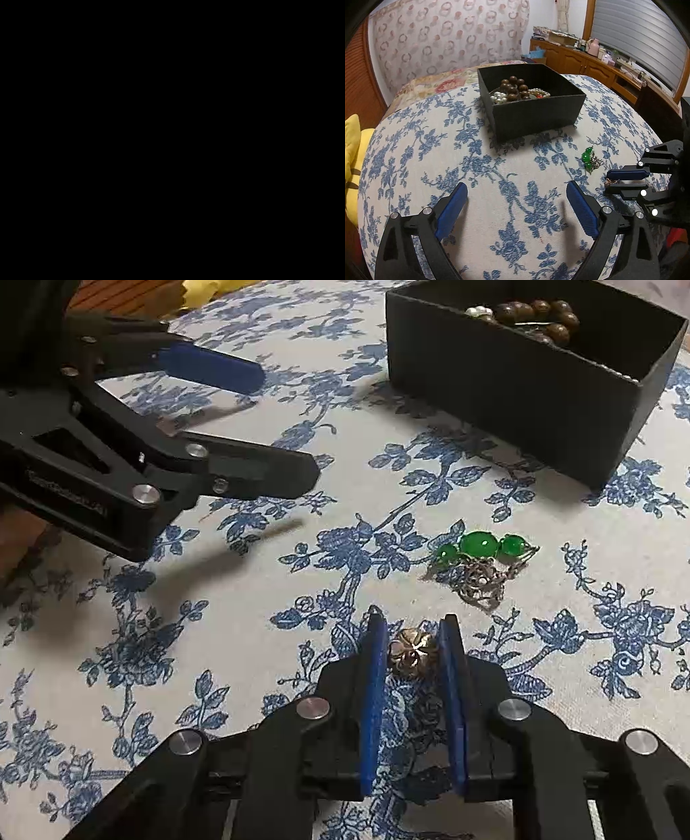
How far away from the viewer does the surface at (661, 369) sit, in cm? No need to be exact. ~13 cm
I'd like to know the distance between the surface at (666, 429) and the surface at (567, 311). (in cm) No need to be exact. ~9 cm
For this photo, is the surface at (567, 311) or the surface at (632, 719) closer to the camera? the surface at (632, 719)
